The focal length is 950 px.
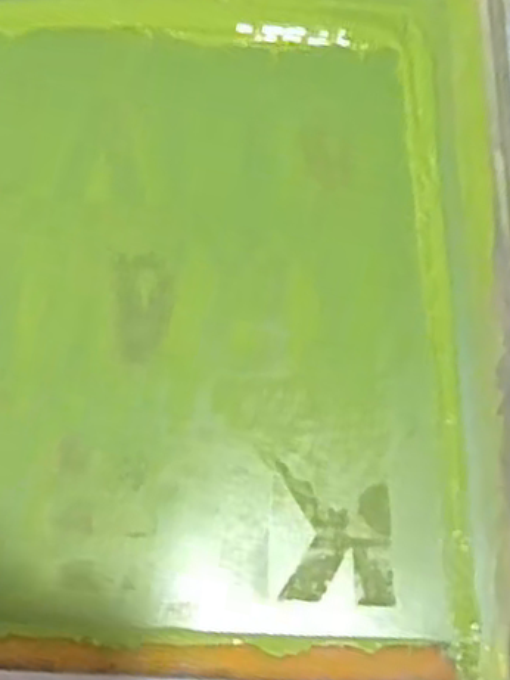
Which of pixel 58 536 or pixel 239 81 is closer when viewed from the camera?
pixel 58 536

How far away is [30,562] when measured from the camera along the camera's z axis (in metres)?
0.539

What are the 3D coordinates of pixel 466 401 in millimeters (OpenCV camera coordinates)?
(127, 37, 596)

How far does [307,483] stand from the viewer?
1.859 feet

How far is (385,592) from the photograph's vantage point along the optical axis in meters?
0.556

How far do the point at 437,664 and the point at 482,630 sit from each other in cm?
3.9

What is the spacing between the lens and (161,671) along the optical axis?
51.0 centimetres

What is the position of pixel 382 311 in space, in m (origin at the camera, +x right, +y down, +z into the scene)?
(0.079, -0.018, 0.610)

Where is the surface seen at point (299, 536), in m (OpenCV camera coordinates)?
(0.025, 0.113, 0.558)

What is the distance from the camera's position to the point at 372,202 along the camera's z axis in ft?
2.079

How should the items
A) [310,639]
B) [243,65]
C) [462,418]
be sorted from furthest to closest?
[243,65], [462,418], [310,639]

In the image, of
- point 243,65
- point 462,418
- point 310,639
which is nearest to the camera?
point 310,639

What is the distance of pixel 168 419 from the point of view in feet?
1.890

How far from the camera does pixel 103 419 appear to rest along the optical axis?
575 mm

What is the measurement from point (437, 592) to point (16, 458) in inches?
10.08

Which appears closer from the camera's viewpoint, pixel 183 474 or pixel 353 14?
pixel 183 474

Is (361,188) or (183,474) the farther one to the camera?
(361,188)

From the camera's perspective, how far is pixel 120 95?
63.9 centimetres

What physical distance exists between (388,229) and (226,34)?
0.178 metres

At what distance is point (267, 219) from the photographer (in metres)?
0.624

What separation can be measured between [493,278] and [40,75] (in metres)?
0.332

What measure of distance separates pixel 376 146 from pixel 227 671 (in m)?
0.348

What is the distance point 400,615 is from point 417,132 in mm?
314
